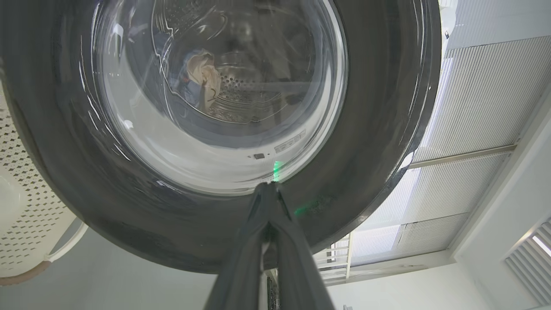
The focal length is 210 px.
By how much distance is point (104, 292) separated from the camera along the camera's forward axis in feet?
1.645

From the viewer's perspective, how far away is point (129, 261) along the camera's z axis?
1.967ft

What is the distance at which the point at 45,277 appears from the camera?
0.385 metres

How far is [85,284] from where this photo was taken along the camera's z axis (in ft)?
1.508

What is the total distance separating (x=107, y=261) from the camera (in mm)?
530
